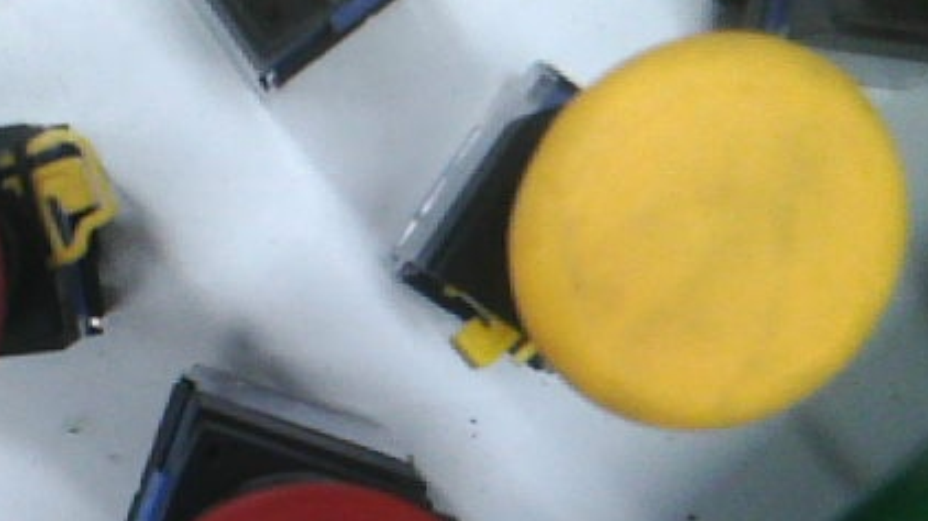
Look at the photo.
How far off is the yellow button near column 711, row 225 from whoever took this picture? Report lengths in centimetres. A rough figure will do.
~10 centimetres.

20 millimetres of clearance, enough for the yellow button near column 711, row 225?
No.

